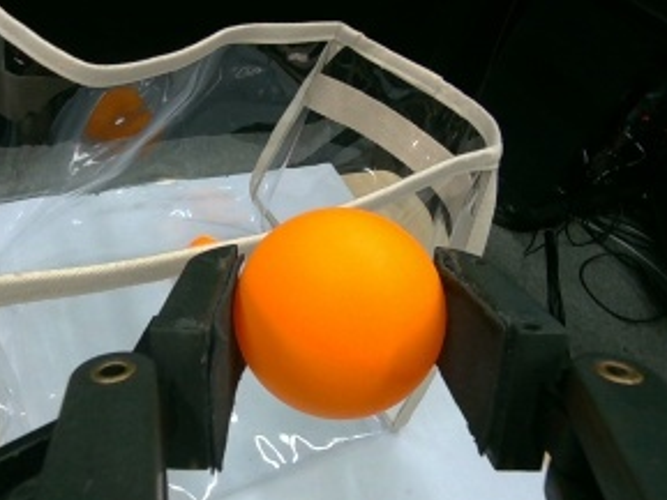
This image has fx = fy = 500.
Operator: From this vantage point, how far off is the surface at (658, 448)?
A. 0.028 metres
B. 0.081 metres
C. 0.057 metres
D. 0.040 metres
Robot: C.
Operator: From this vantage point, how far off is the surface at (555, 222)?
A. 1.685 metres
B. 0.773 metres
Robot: A.
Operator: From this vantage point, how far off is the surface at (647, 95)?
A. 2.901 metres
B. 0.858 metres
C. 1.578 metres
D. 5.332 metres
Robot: C.
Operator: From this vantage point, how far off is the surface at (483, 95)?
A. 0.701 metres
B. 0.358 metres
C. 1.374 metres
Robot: C.
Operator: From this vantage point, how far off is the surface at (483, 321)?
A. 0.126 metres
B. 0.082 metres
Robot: B.
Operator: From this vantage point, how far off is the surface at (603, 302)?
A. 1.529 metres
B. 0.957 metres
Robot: A.
